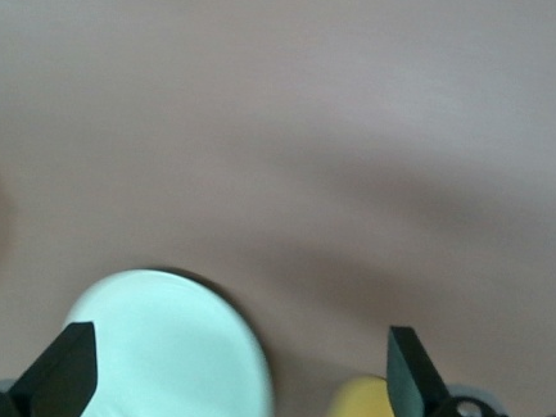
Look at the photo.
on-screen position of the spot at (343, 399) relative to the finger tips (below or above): below
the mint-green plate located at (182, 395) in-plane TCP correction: left 7.2 cm, then down 18.2 cm
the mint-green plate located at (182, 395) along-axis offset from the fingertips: 25.5 cm
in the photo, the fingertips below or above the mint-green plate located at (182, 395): above
